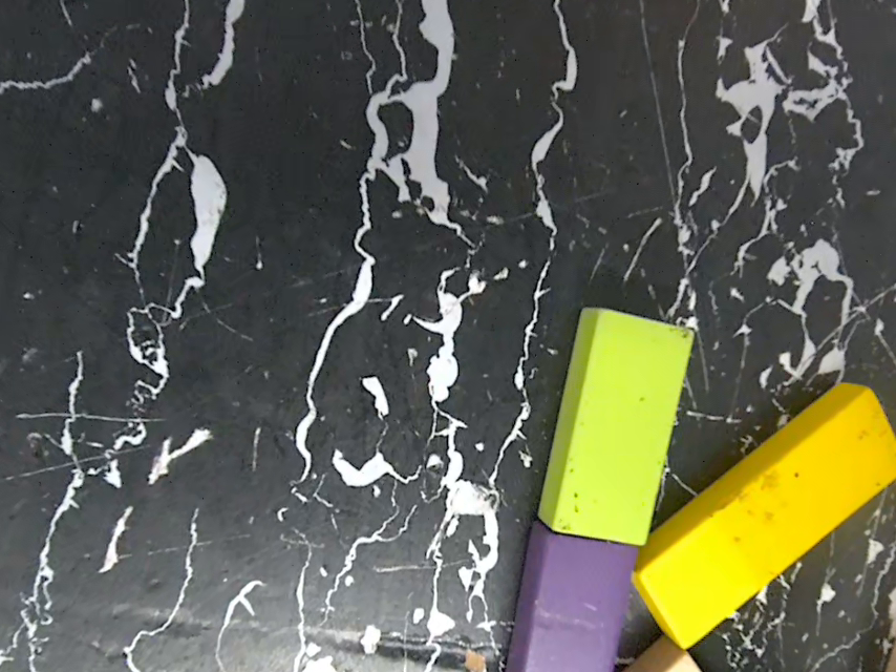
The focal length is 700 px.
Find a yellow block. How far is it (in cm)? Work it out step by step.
Location: (751, 523)
Endpoints: (649, 607), (884, 417)
Size in the image = sqrt((884 - 649)^2 + (607 - 417)^2) = 302 px
Physical size: about 9.2 cm
Depth = focal length * physical size / size in the image = 700 * 9.2 / 302 = 21.3 cm
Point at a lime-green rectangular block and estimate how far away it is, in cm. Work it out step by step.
Location: (625, 375)
Endpoints: (560, 416), (668, 440)
Size in the image = sqrt((668 - 560)^2 + (440 - 416)^2) = 111 px
Physical size: about 3.2 cm
Depth = focal length * physical size / size in the image = 700 * 3.2 / 111 = 20.2 cm
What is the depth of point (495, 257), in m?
0.20
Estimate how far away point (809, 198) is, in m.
0.22
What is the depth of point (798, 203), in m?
0.22
